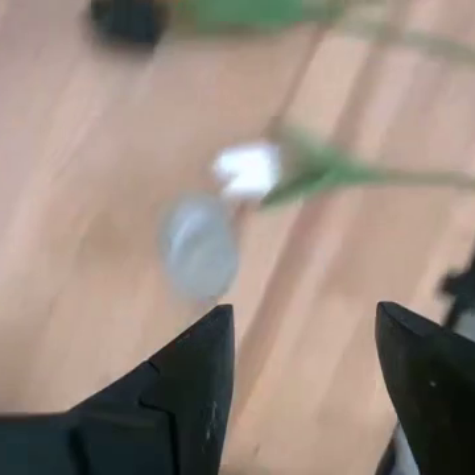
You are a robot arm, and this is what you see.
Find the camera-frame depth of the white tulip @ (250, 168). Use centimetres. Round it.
32

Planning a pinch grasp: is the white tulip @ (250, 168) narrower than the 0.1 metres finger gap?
Yes

